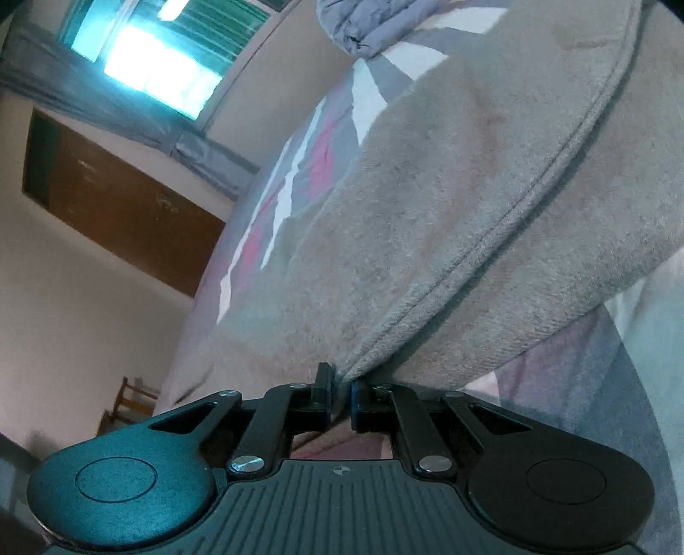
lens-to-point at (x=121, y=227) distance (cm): 163
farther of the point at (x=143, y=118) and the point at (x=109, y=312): point at (x=109, y=312)
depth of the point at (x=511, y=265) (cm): 10
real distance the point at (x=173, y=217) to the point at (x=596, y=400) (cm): 195
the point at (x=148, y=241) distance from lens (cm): 167
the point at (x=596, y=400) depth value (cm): 7
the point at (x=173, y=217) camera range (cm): 162
